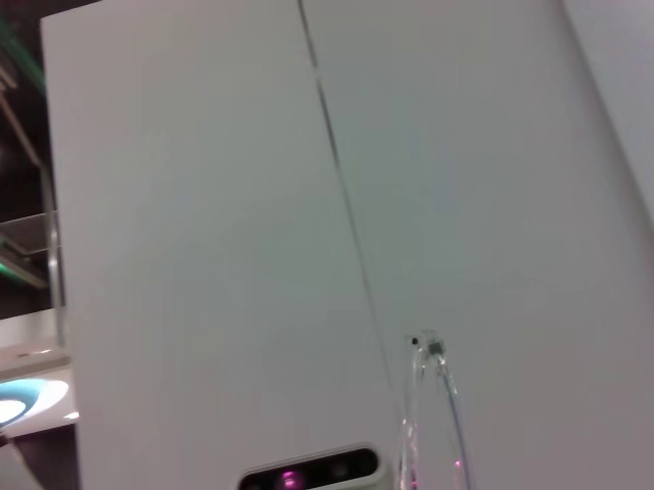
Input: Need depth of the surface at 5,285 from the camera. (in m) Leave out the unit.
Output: 3.94
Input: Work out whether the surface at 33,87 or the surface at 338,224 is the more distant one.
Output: surface at 33,87
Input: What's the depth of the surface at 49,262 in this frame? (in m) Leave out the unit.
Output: 3.85
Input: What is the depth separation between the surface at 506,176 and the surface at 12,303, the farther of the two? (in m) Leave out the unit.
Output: 3.17
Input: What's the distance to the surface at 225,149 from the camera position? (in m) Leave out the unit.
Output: 0.80
